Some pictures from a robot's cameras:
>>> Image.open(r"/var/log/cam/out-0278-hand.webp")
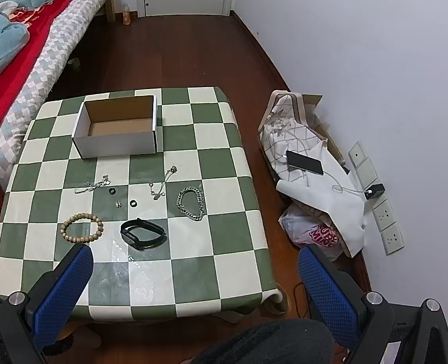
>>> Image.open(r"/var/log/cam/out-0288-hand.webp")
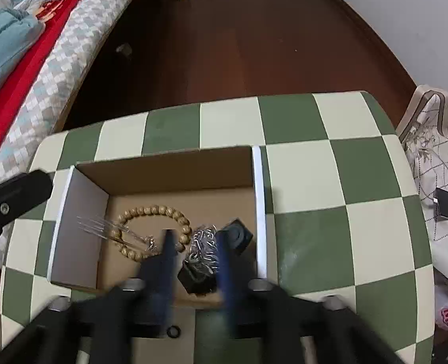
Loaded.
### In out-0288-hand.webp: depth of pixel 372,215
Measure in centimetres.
~22.1 cm.

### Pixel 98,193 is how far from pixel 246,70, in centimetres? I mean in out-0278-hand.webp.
~145.3 cm.

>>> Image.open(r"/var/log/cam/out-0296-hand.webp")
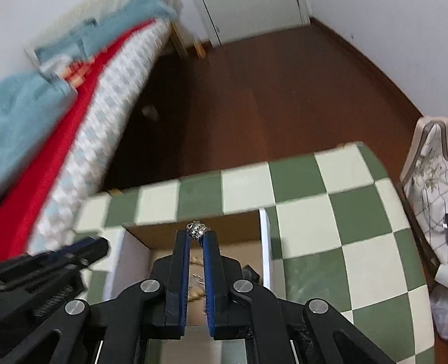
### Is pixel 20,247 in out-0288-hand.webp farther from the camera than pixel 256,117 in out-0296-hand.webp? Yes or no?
No.

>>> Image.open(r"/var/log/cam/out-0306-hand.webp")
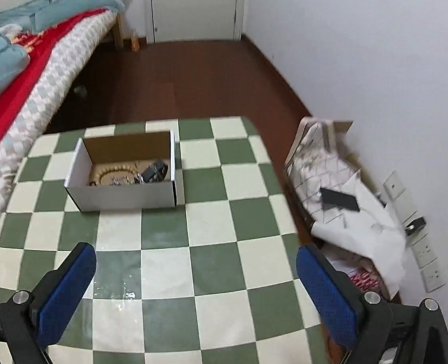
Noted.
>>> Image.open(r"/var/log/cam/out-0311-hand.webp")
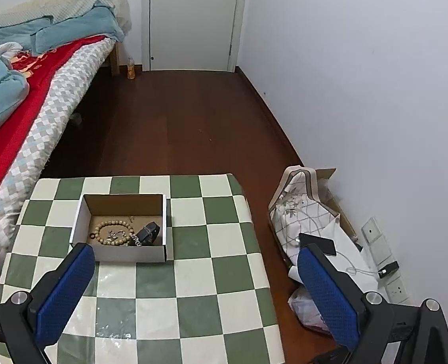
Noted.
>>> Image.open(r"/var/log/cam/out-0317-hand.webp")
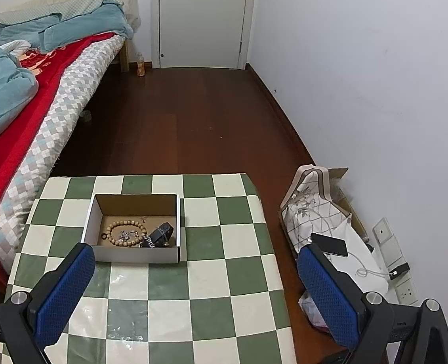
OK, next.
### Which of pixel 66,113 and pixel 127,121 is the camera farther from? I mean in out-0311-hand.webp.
Pixel 127,121.

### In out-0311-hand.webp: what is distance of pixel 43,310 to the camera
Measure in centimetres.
~5.6 cm.

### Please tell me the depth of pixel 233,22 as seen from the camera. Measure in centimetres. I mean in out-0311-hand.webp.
~199.7 cm.

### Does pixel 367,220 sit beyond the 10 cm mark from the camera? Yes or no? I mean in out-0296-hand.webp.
Yes.

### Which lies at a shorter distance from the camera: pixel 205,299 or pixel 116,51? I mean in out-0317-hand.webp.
Pixel 205,299.

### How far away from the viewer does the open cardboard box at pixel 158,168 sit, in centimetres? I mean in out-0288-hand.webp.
~21.9 cm.

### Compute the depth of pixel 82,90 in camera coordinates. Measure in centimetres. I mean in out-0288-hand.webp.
~114.2 cm.

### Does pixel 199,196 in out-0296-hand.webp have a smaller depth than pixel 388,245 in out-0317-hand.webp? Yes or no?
Yes.

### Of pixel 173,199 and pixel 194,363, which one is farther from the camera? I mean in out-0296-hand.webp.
Pixel 173,199.

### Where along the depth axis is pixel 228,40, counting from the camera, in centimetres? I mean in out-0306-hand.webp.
~220.8 cm.

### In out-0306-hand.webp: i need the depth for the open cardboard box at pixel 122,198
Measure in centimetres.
~37.2 cm.

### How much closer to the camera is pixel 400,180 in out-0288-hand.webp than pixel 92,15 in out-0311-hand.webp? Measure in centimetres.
123.4 cm.

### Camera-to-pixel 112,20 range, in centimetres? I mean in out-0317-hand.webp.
~148.9 cm.

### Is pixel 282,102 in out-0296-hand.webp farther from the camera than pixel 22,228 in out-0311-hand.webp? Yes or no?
Yes.

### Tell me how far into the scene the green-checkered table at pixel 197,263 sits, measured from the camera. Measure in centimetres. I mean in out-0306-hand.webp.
~35.8 cm.

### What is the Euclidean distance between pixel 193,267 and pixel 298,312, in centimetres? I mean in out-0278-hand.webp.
~63.0 cm.

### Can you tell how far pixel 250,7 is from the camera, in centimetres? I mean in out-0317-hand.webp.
~187.6 cm.

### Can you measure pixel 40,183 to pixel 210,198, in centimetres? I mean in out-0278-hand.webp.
~39.2 cm.

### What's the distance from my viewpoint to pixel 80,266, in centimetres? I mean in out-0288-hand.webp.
~20.6 cm.

